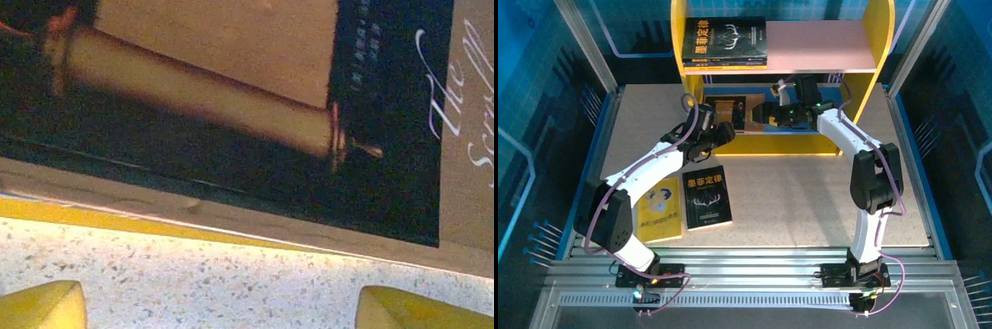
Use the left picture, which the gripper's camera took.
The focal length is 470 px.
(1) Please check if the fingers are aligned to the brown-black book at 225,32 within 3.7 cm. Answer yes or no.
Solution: No.
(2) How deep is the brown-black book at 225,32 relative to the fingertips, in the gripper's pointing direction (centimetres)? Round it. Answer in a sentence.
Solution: The forward offset of the brown-black book at 225,32 from the gripper's fingertips along the gripper's pointing direction is 3 cm.
